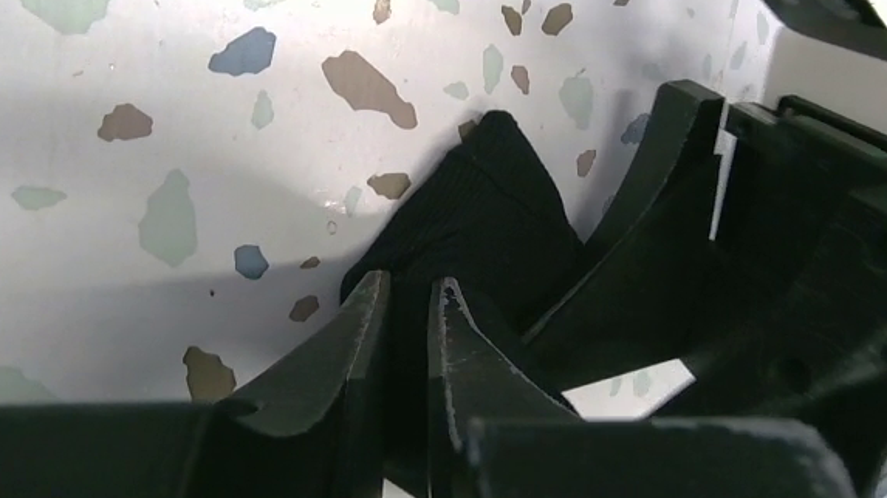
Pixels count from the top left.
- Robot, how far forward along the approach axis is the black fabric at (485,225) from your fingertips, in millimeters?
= 31
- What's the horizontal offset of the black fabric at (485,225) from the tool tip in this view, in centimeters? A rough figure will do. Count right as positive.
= 2
